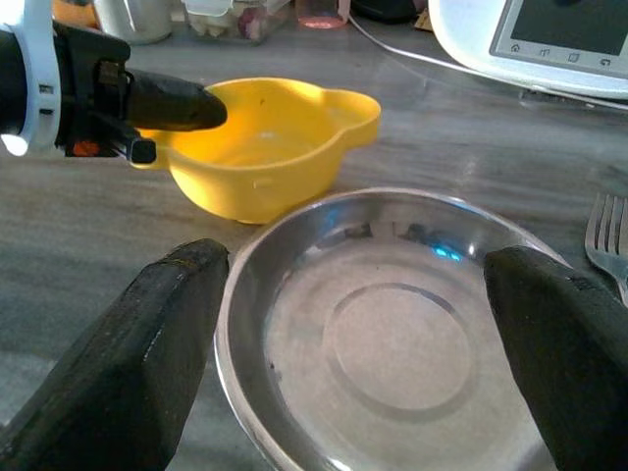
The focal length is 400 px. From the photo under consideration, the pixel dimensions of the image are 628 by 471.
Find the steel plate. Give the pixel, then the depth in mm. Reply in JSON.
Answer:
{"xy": [392, 333], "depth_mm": 188}

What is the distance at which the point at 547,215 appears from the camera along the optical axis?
0.260 metres

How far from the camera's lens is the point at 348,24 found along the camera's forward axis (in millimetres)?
547

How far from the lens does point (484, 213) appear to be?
0.682 ft

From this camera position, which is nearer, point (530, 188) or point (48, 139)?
point (48, 139)

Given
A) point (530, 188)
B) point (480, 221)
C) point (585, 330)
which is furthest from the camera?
point (530, 188)

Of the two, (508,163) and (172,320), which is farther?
(508,163)

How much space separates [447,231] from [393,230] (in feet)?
0.093

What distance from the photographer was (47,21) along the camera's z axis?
0.158 metres

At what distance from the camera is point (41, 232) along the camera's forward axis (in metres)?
0.237

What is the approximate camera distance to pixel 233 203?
8.13 inches

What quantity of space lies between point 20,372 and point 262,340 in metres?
0.107

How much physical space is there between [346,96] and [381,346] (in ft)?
0.498

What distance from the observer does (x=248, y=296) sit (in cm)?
17.9

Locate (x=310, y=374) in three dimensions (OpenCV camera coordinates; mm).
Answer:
(-2, 61, 168)

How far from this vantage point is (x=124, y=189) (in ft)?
0.878

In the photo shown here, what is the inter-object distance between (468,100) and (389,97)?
0.256ft

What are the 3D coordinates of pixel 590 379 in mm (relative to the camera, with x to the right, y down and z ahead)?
(45, 24, 64)
